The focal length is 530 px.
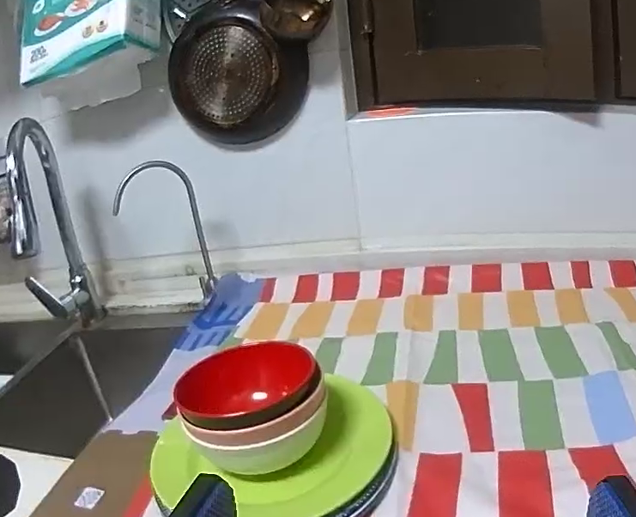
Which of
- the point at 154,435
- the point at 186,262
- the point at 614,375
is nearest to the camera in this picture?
the point at 614,375

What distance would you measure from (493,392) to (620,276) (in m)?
0.338

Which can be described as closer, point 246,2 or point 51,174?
point 246,2

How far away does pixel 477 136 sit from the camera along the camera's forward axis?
0.720m

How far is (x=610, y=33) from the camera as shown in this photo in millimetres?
663

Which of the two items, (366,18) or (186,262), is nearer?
(366,18)

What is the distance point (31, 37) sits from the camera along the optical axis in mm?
717

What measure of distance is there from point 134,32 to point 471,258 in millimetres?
605

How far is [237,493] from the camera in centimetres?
39.9

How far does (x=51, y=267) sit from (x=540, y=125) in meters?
0.953

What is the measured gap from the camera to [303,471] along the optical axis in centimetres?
41.6

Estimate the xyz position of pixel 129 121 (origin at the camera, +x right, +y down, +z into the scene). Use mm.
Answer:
(-328, -239, 851)

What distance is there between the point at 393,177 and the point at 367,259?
135 millimetres

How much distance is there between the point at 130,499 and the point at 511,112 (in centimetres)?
66.8

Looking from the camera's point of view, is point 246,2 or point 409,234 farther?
point 409,234

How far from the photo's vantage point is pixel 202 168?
0.849m

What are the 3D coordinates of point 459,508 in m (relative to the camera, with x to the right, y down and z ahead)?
(0.103, 0.187, 0.354)

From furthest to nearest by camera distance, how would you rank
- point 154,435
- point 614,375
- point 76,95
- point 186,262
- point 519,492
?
point 186,262, point 76,95, point 154,435, point 614,375, point 519,492

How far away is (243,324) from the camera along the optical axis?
0.726 m

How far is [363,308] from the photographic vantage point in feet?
2.357

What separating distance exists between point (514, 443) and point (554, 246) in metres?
0.415

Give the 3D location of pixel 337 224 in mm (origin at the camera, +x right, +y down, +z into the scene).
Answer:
(30, -53, 825)

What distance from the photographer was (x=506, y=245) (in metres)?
0.760
